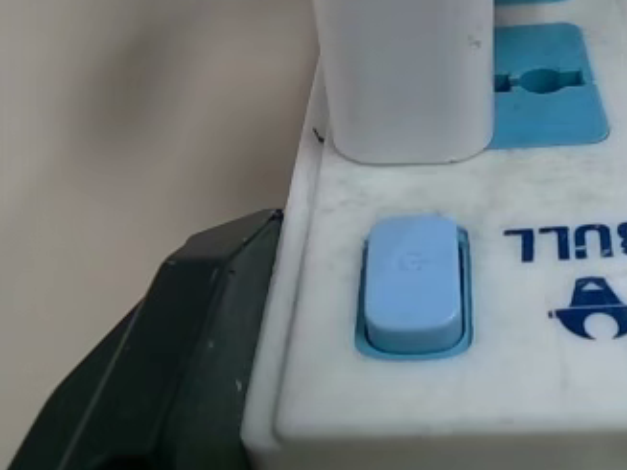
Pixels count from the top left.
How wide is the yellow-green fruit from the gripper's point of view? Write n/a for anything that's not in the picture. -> n/a
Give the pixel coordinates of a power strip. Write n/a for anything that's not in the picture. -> (624, 277)
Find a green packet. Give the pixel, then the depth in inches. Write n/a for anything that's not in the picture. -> n/a
